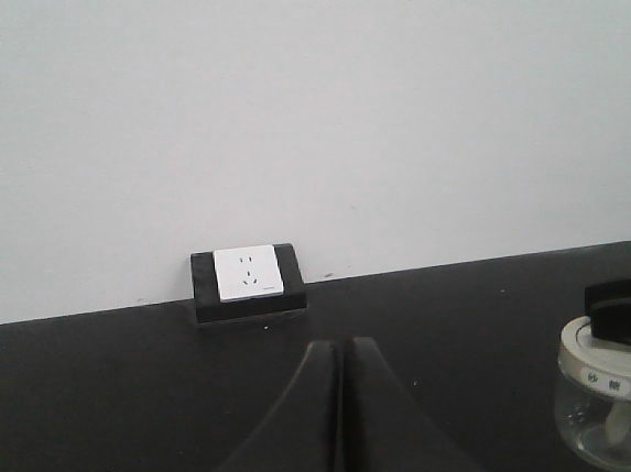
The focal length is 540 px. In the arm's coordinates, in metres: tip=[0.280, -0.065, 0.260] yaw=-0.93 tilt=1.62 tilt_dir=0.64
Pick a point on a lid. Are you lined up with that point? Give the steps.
Lid: pixel (612, 369)
Going straight down, the gripper lands: below the image
Offset right in the image ≈ 0.156 m
Offset up in the image ≈ 0.168 m
Image right, in the arm's axes = (cos(yaw), sin(yaw)) = (cos(-0.93), sin(-0.93)) = (0.598, -0.802)
Image up, in the arm's axes = (-sin(yaw), cos(yaw)) = (0.802, 0.598)
Move = offset right * image right + offset up * image up = 0.156 * (0.598, -0.802) + 0.168 * (0.802, 0.598) = (0.228, -0.025) m
New position = tip + move = (0.280, -0.065) + (0.228, -0.025) = (0.508, -0.090) m
Length of the move = sqrt(0.228^2 + (-0.025)^2) = 0.229 m
Lined up (within 0.02 m)? 0.229 >= 0.02, so no
